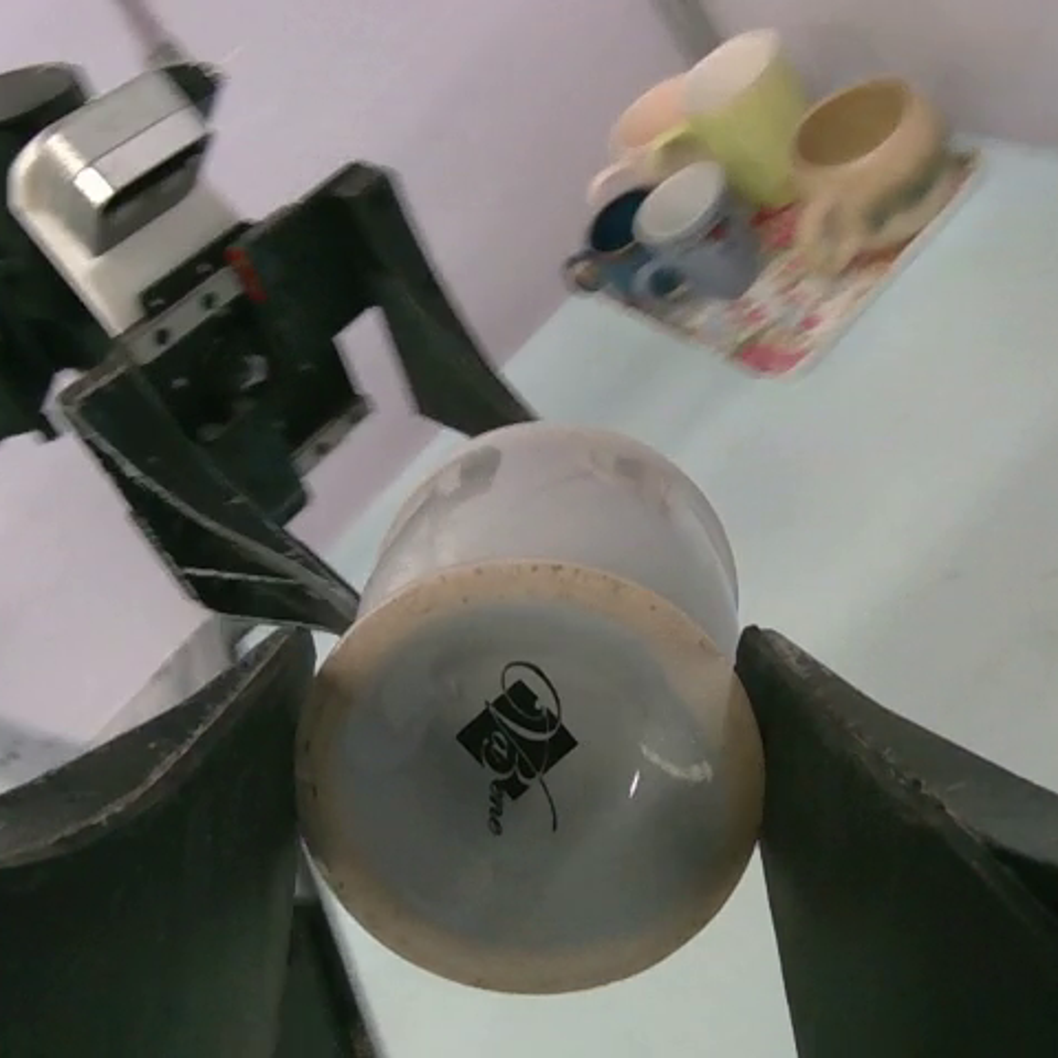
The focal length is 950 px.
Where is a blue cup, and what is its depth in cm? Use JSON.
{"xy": [611, 265], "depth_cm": 76.3}
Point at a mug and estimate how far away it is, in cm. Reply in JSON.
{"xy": [534, 759], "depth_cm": 12.0}
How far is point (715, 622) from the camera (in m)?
0.124
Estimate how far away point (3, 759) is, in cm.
56.8
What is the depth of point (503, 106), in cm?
83.6
